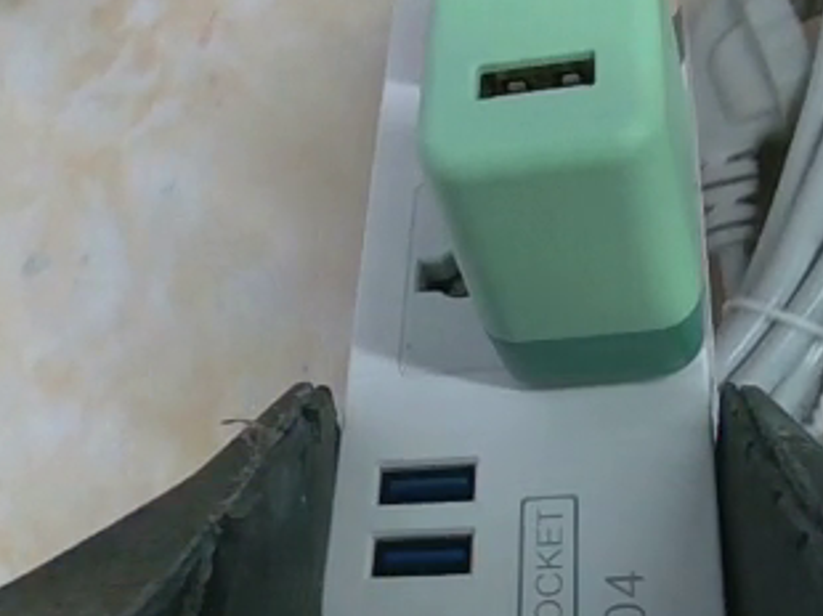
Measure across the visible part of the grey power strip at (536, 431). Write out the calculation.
Real size ≈ 4.6 cm
Edges: (347, 413), (709, 448)
Size in pixels = sqrt((709 - 347)^2 + (448 - 413)^2) = 364 px
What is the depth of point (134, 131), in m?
0.240
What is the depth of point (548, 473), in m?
0.138
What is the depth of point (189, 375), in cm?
23.3
